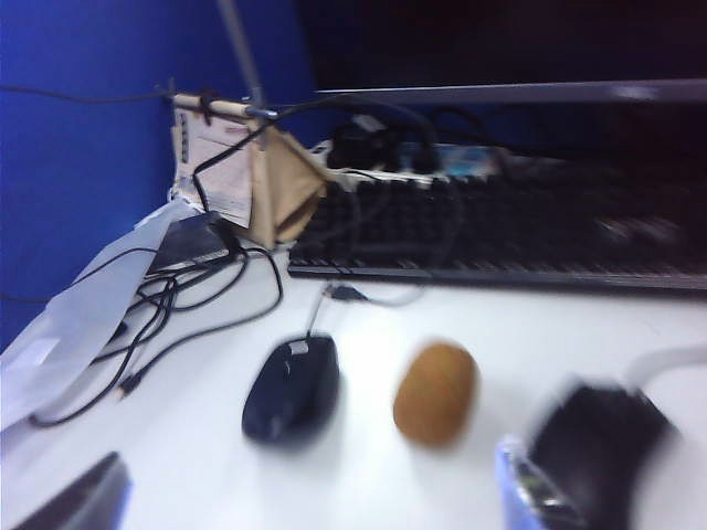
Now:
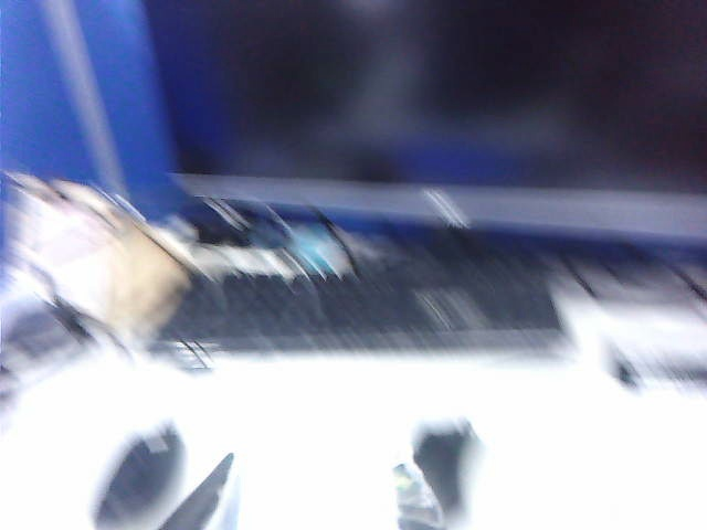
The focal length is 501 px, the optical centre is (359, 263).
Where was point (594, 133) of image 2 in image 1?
out of view
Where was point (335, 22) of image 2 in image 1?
out of view
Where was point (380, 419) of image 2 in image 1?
[552, 364]
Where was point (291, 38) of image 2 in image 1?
out of view
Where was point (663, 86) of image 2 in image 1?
out of view
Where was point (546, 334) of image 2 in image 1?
out of view
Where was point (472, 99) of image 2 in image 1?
out of view
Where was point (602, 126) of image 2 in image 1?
out of view
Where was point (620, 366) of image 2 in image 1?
out of view
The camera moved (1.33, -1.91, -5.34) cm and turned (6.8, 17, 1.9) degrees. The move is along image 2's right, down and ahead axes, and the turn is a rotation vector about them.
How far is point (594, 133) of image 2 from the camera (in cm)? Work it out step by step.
Same point in image 1: out of view, so can't triangulate
Depth by eye ≈ 40.5 cm
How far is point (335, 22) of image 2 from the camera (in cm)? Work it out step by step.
Same point in image 1: out of view, so can't triangulate
Depth by eye ≈ 42.1 cm
